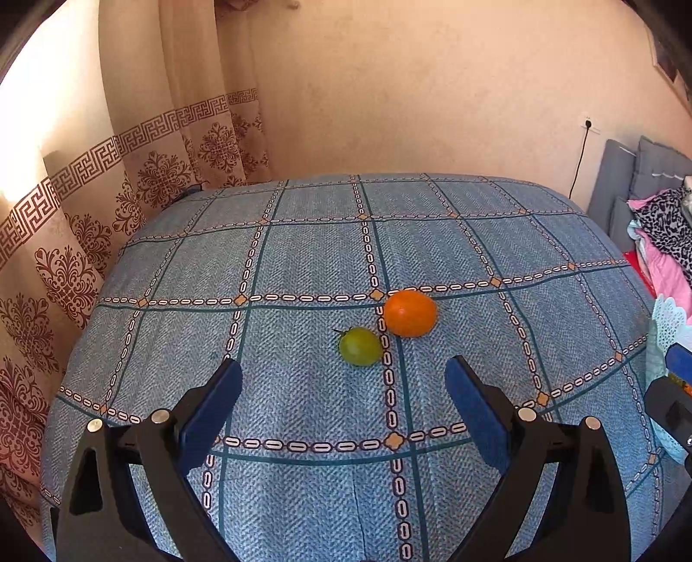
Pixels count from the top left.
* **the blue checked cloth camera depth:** 27.5 cm
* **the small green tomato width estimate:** 3.2 cm
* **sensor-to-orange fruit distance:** 19.3 cm
